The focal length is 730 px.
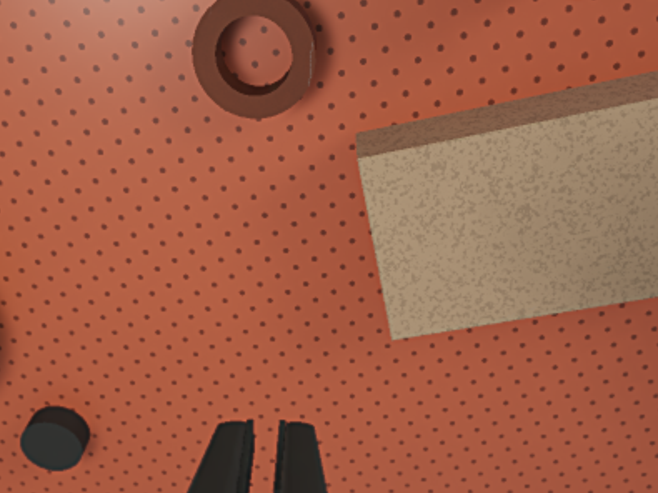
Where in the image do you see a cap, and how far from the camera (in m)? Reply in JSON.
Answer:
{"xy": [55, 438], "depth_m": 0.401}

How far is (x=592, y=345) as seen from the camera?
390mm

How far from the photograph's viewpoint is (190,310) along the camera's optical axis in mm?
383

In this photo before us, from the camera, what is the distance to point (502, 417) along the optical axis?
410 millimetres

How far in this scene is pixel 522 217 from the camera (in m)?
0.317

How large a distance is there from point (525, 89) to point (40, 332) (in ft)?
0.902

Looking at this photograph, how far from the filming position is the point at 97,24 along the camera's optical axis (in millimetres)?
324

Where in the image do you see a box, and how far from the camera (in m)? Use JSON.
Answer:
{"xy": [563, 199], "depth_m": 0.314}

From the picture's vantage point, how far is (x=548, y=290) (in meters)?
0.332

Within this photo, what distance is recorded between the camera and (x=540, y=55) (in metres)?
0.329

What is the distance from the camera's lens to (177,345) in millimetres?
393

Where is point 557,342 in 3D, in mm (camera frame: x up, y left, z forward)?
(-51, -121, 389)

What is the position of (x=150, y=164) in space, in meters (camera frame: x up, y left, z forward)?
(0.039, 0.085, 0.350)
